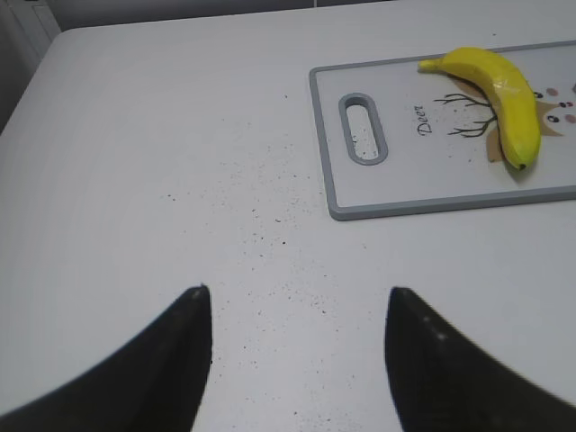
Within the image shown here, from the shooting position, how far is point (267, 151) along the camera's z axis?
46.8 centimetres

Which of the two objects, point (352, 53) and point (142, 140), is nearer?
point (142, 140)

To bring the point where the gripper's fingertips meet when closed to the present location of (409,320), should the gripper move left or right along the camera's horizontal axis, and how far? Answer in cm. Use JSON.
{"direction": "right", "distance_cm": 2.4}

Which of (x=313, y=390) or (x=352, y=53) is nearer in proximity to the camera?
(x=313, y=390)

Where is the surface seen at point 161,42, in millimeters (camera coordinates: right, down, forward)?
(-178, -218, 611)

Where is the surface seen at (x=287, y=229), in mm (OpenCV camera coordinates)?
(-3, 26, 403)

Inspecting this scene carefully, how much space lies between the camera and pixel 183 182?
17.67 inches

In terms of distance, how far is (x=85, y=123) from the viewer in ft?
1.69

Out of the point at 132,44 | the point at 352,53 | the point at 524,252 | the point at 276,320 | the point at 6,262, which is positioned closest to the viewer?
the point at 276,320

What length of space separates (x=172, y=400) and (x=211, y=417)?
0.824 ft

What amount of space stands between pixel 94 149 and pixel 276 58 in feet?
0.82

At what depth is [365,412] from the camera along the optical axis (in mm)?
305

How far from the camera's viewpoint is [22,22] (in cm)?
61.4

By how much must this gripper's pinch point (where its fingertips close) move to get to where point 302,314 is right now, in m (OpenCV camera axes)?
(0.007, 0.058, 0.232)

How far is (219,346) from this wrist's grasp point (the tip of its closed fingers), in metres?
0.24

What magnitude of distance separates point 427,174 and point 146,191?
0.28m

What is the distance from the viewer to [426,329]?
93 millimetres

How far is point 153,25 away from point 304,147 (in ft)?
1.10

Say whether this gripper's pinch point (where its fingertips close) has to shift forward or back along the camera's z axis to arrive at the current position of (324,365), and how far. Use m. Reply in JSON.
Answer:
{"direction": "forward", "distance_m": 0.207}

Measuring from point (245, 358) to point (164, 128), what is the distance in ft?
0.93

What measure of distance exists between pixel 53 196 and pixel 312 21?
40.2 centimetres

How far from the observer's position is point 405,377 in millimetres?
102

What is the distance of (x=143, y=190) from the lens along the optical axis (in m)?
0.45

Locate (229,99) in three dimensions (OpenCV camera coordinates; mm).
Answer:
(-74, -121, 525)

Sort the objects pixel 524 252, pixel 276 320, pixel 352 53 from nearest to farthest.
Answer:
pixel 276 320 → pixel 524 252 → pixel 352 53

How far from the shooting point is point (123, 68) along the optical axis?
0.58 m

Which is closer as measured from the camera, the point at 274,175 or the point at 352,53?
the point at 274,175
